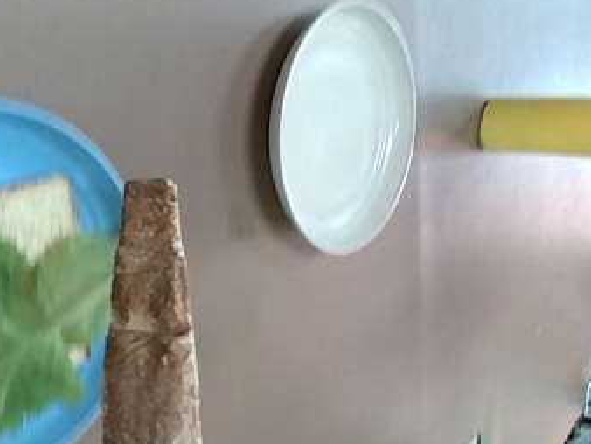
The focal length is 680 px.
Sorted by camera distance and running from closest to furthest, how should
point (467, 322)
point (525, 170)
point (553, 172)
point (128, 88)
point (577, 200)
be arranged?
point (128, 88) → point (467, 322) → point (525, 170) → point (553, 172) → point (577, 200)

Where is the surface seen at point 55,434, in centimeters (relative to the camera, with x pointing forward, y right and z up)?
(37.2, -14.0, -12.4)

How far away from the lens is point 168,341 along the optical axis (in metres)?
0.13

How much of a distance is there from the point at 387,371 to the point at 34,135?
519 millimetres

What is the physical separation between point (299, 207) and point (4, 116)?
0.924 ft

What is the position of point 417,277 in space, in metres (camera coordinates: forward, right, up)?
(0.785, 0.135, -0.064)

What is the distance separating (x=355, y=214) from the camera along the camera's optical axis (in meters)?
0.64

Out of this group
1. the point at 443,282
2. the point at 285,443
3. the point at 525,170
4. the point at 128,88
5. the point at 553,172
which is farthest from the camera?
the point at 553,172

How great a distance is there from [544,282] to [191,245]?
2.830 ft

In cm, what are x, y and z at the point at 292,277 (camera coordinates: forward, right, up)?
(58.8, -0.3, -4.8)

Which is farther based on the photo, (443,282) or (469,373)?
(469,373)

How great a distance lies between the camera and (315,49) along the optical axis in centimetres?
56.1

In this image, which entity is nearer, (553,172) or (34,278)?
(34,278)

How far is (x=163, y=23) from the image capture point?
1.441ft

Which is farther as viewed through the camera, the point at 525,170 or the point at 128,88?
the point at 525,170

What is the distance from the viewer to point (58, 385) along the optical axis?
35.1cm

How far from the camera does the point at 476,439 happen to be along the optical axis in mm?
1030

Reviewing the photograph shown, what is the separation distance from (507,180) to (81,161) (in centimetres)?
72.6

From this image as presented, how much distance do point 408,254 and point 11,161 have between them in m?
0.50

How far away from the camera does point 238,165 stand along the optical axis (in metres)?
0.51

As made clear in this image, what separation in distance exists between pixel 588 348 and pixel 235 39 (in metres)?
1.29

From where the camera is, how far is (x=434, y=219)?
801 millimetres

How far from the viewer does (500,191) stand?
0.96 m
